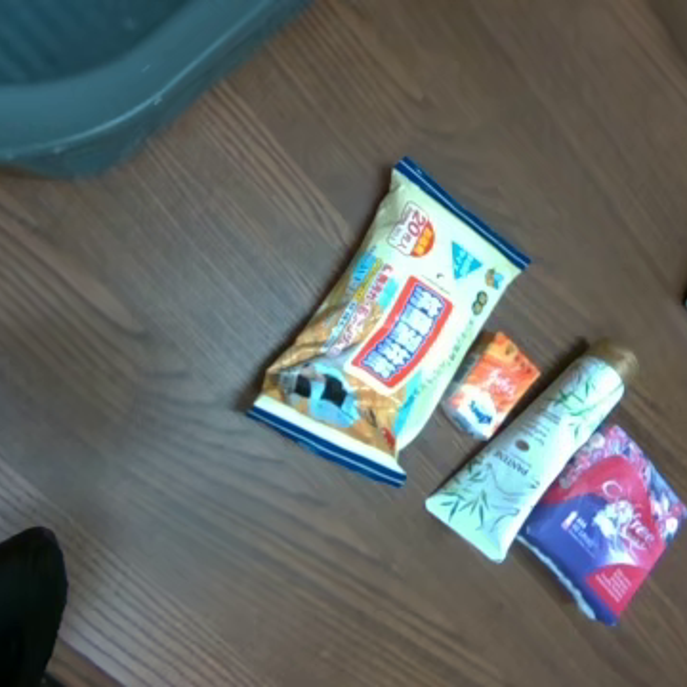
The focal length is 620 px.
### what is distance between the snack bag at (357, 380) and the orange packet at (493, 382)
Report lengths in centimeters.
About 11.1 cm.

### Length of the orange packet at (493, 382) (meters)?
About 0.080 m.

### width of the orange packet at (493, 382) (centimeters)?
About 5.3 cm.

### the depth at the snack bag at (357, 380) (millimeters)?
About 467 mm.

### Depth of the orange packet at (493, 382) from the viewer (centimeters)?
About 49.6 cm.

